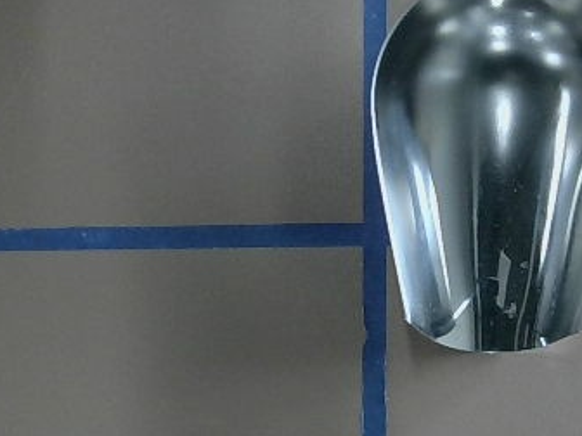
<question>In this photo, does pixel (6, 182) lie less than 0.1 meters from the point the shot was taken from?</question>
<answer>Nope</answer>
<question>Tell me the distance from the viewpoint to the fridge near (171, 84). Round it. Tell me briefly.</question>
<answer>I don't see the fridge anywhere in the frame.</answer>
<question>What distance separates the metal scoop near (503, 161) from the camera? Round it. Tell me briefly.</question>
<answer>The estimated depth of the metal scoop near (503, 161) from the camera is 0.30 meters.</answer>
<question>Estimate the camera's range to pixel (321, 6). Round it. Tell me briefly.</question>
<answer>Pixel (321, 6) appears at a camera distance of 0.35 meters.</answer>
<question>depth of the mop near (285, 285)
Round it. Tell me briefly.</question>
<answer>I don't see any mop in this image.</answer>
